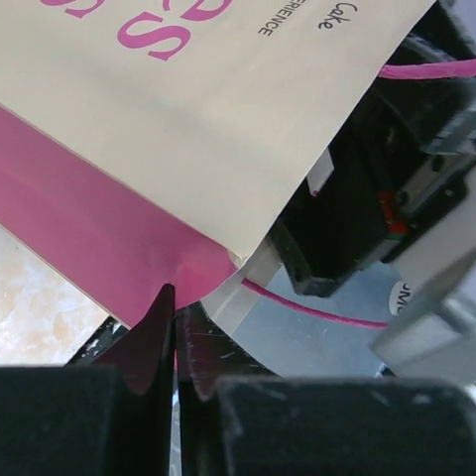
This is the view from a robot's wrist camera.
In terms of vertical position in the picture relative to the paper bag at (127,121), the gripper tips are further down.
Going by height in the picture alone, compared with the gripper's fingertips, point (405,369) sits lower.
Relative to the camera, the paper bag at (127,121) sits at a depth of 0.123 m.
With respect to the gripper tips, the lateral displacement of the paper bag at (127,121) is 0.014 m left.
